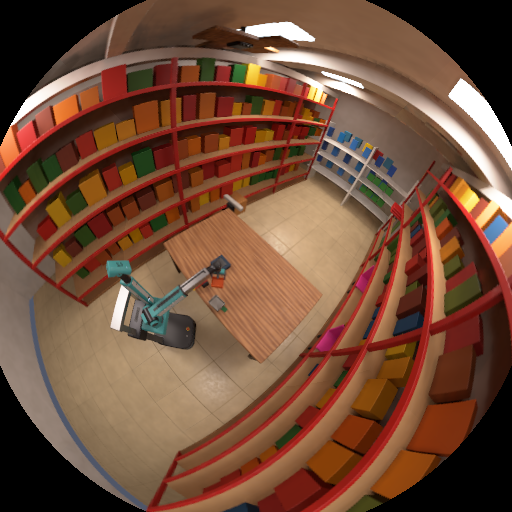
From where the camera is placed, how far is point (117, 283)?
7.503 ft

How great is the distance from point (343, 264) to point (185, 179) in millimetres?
3564

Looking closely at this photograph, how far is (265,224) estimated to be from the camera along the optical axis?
3.605 m

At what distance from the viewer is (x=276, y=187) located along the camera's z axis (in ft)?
14.466

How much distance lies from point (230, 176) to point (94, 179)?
7.656 feet

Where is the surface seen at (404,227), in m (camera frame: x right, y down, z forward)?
(2.709, -0.520, 2.182)

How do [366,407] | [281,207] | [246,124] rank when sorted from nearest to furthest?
[366,407]
[246,124]
[281,207]

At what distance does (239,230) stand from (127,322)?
92.82 inches

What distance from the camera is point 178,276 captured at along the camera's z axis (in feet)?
8.615

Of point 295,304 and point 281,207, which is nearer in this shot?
point 295,304

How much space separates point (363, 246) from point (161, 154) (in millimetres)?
4804

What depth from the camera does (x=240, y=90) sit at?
190.5cm

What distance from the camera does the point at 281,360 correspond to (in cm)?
216.9

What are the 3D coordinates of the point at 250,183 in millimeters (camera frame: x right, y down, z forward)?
(-130, -1718, 3723)

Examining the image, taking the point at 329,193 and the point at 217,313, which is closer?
the point at 217,313

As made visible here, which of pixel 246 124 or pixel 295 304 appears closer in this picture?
pixel 295 304

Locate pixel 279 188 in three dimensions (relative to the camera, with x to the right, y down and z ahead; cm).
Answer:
(65.8, -188.9, 440.7)

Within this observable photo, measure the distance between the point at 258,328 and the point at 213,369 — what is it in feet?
3.583

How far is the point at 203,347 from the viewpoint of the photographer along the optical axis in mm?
2100

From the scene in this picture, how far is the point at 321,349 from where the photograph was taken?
1.966 metres

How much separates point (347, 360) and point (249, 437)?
131.8 centimetres

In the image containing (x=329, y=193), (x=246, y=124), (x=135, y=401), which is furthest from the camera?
(x=329, y=193)

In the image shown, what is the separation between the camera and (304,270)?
10.244 feet
